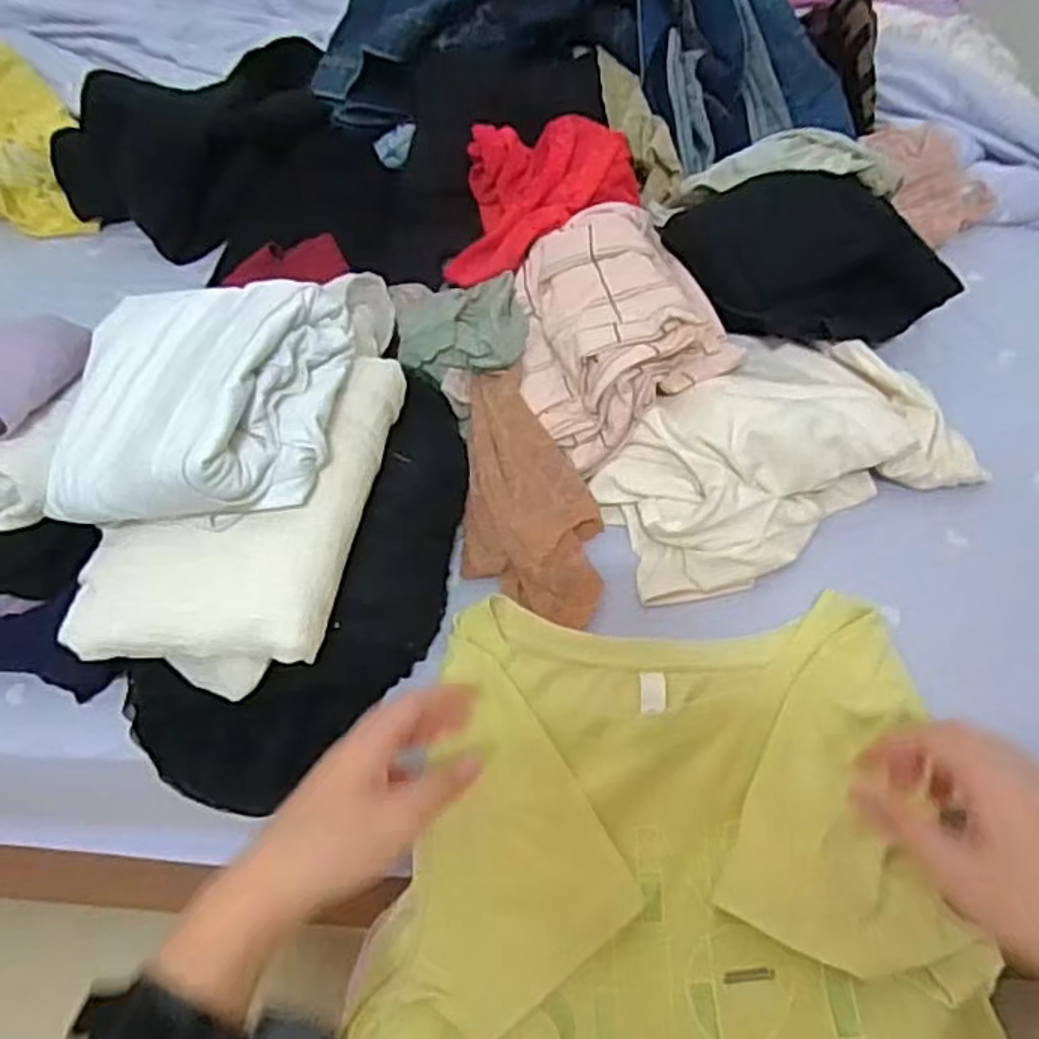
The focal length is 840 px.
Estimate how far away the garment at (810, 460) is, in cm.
60.5
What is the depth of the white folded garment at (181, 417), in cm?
50.0
